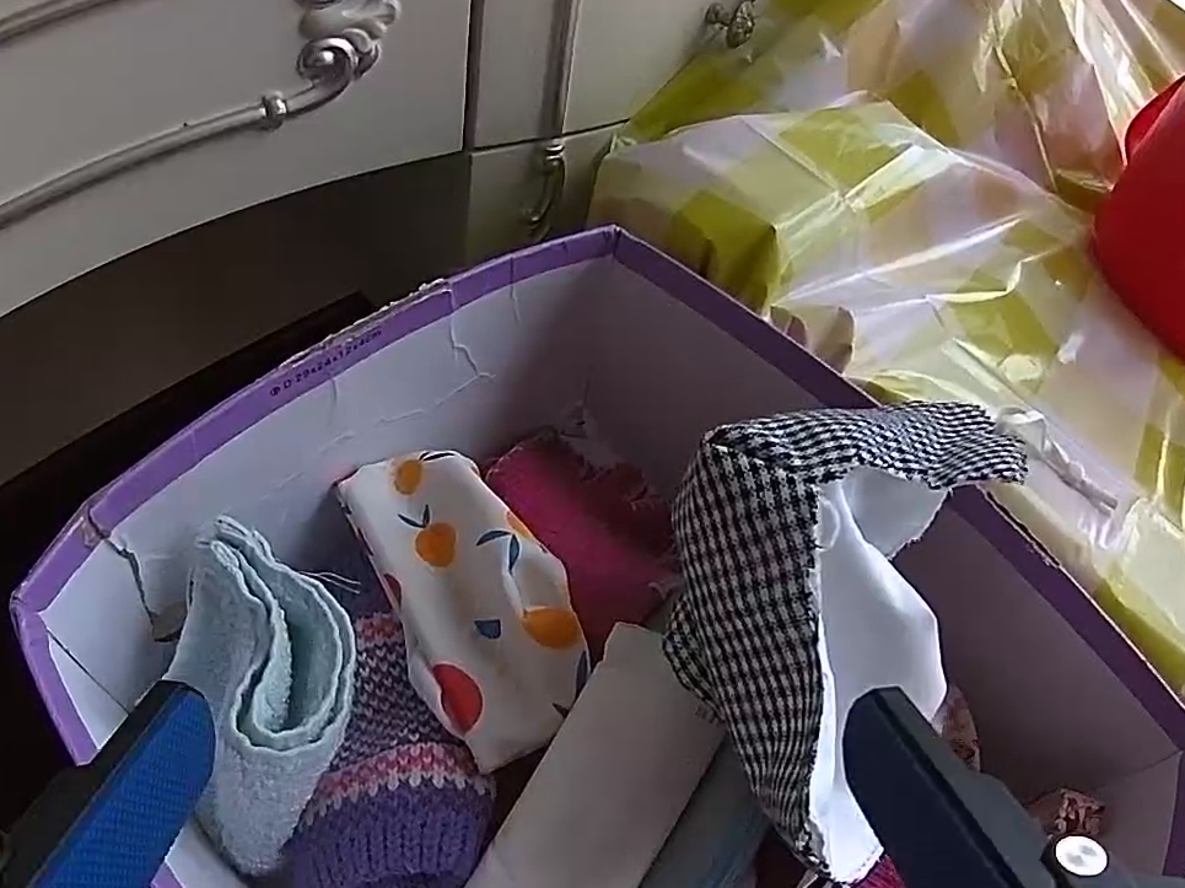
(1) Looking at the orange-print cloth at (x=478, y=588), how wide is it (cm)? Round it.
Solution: 5 cm
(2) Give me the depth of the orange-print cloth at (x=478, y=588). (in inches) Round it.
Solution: 9 in
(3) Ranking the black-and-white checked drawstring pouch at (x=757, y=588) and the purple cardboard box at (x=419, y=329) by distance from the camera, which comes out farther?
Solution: The purple cardboard box
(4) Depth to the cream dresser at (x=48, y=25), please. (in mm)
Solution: 171 mm
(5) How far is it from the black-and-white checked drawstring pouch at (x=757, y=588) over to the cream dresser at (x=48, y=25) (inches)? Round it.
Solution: 10 in
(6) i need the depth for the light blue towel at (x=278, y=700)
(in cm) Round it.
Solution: 19 cm
